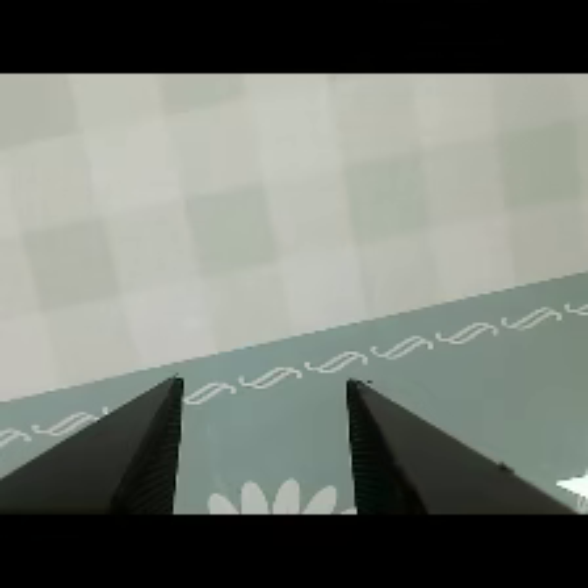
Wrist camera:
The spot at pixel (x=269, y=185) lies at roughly 30.2 centimetres from the camera.
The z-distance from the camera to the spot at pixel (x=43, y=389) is 30.9 centimetres.
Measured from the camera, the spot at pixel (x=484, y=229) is 31.6 centimetres away.
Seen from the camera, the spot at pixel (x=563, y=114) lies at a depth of 30.9 centimetres.
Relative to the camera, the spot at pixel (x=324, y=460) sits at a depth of 33.1 centimetres.
